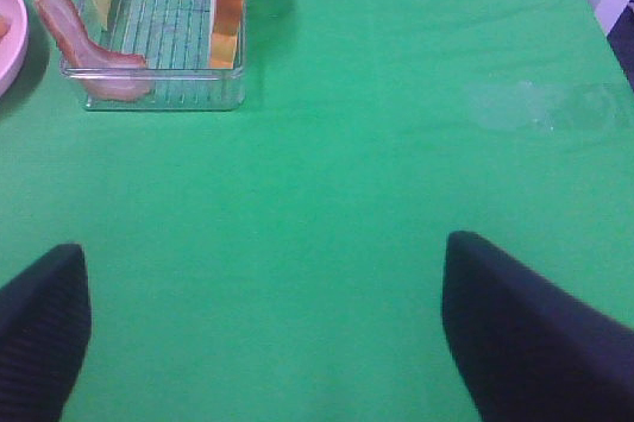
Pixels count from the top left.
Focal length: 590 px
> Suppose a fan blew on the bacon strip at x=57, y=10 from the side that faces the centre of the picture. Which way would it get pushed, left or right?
left
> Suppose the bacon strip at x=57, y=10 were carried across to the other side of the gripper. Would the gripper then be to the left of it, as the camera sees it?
yes
